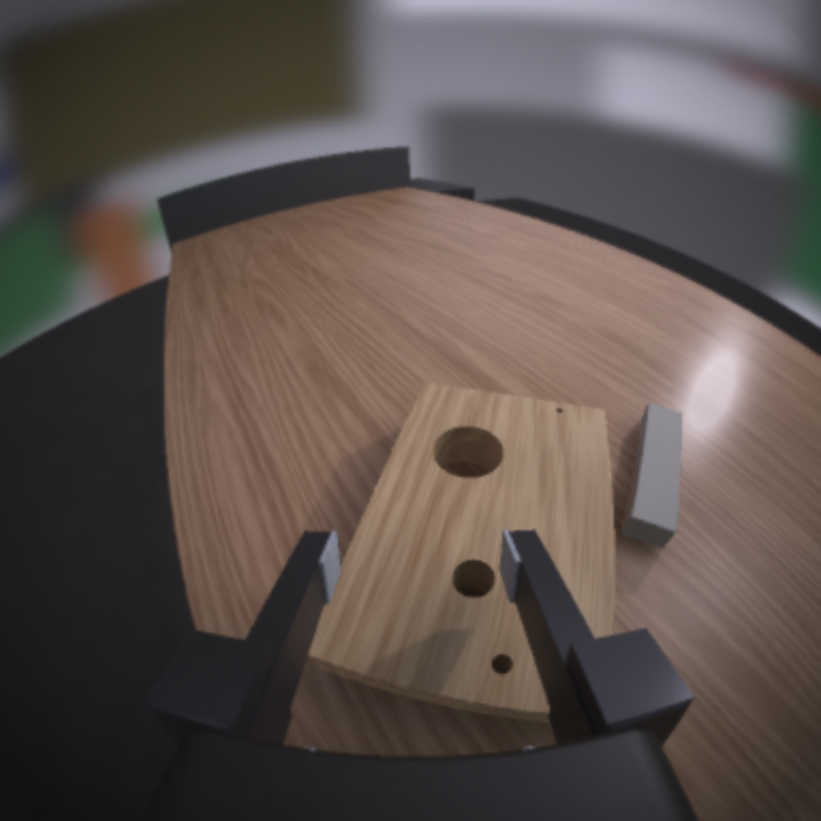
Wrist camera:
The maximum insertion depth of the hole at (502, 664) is 0.6 inches.
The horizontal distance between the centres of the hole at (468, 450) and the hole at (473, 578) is 3.0 inches.
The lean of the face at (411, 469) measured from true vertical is 90°.
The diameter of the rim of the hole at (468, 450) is 1.5 inches.
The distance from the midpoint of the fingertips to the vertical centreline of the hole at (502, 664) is 2.0 inches.
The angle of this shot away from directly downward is 49°.
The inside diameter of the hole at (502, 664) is 0.3 inches.
